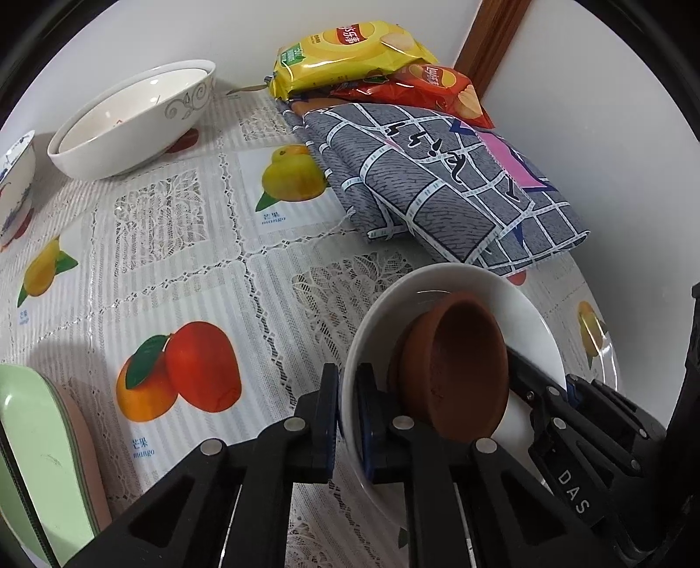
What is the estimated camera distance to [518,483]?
0.159 ft

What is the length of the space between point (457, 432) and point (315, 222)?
160 mm

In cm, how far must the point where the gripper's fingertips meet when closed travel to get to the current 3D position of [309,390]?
2.4

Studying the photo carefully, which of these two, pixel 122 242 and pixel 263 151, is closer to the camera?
pixel 122 242

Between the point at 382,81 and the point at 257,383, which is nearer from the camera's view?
the point at 257,383

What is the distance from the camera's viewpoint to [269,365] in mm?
140

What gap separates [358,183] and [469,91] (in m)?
0.24

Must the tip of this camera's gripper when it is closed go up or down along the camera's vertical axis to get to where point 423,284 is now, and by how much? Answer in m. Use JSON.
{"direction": "up", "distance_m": 0.043}

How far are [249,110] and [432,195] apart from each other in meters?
0.25

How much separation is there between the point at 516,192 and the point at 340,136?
18.1 centimetres

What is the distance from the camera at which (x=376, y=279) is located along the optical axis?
172 millimetres

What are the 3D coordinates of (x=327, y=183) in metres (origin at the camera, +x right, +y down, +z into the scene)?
(-0.015, -0.098, 0.204)

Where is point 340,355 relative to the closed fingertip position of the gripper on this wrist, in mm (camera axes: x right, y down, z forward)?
(-3, -6, 20)

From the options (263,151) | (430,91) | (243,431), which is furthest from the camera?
(430,91)

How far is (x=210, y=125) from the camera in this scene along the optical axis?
0.715 ft

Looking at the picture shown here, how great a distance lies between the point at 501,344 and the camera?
123 mm

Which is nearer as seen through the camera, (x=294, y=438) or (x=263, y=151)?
(x=294, y=438)

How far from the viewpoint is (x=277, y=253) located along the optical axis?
168 millimetres

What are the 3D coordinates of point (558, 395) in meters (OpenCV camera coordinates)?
(0.103, 0.044, 0.094)

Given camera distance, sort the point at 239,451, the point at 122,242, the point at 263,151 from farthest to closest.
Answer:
the point at 263,151, the point at 122,242, the point at 239,451

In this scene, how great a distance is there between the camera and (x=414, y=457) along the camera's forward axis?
0.206 feet

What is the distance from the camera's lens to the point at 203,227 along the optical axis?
6.51 inches

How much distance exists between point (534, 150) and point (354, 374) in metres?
0.51

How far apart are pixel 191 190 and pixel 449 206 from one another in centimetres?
18.8

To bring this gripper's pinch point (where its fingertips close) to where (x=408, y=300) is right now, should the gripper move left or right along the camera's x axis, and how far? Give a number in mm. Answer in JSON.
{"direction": "right", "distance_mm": 27}

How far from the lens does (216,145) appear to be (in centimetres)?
20.4

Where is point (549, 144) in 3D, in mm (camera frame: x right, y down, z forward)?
(347, -273, 299)
